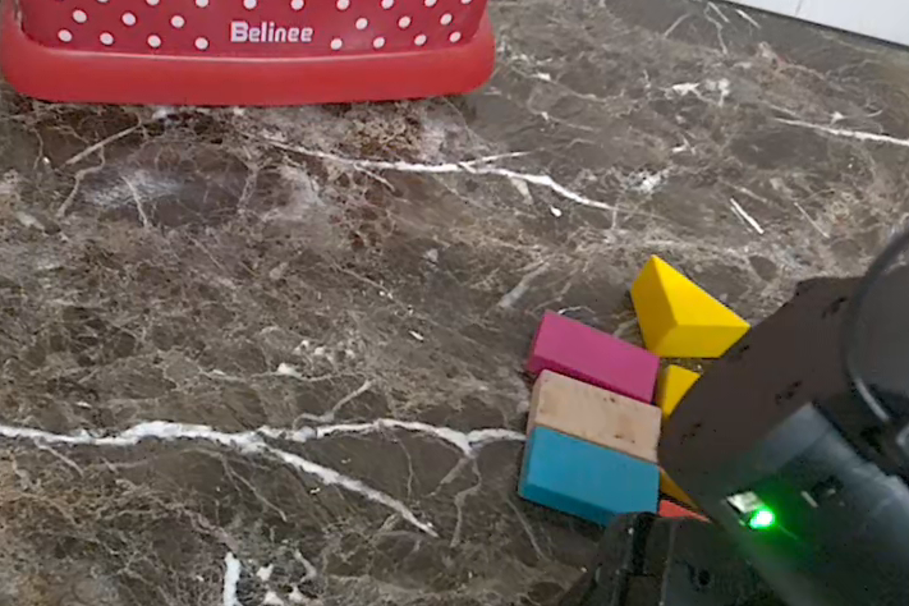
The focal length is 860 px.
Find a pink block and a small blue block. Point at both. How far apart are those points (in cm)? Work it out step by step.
Pink block: at (588, 354), depth ≈ 42.0 cm
Small blue block: at (579, 477), depth ≈ 38.6 cm
Difference in the image plane ≈ 5.4 cm
Depth difference = 42.0 − 38.6 = 3.4 cm
Straight-line distance = √(difference in the image plane² + depth difference²) = √(5.4² + 3.4²) = 6.4 cm
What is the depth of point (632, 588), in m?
0.279
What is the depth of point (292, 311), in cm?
42.6
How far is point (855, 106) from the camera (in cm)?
57.3
